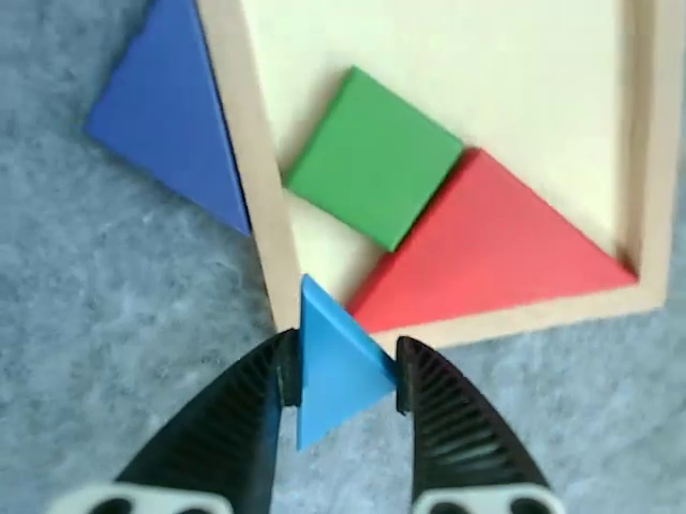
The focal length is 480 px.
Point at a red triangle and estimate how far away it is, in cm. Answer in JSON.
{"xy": [489, 246], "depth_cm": 14.3}
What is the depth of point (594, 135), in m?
0.14
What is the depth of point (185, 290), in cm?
14.4
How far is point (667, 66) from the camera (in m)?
0.14
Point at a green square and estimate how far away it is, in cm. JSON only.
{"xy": [375, 161], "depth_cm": 12.9}
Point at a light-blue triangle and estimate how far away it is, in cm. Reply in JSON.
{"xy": [348, 374], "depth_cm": 11.2}
